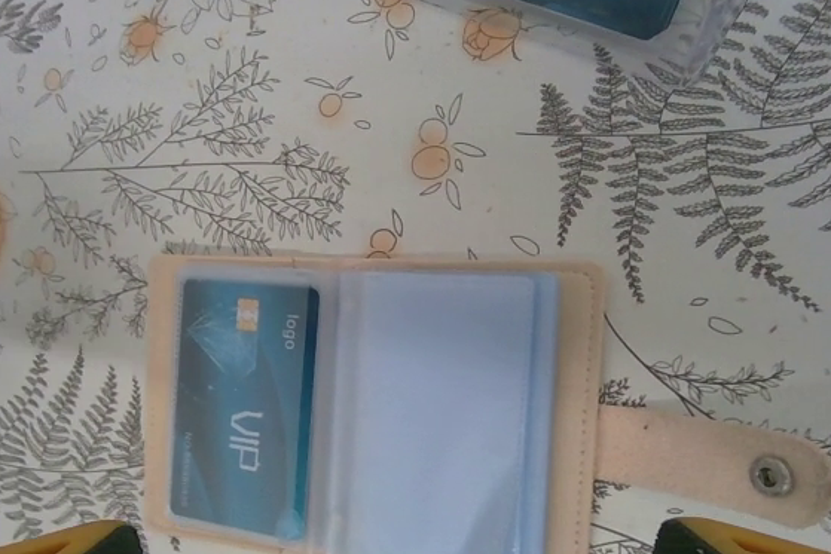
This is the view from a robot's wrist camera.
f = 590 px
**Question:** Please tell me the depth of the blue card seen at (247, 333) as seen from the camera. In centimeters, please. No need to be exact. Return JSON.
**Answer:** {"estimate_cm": 20}

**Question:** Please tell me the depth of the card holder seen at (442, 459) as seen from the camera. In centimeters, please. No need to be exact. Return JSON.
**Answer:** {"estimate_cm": 19}

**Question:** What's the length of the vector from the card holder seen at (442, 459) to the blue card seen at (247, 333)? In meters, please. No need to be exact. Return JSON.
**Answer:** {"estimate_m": 0.08}

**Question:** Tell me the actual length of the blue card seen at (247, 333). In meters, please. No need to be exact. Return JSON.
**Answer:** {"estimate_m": 0.09}

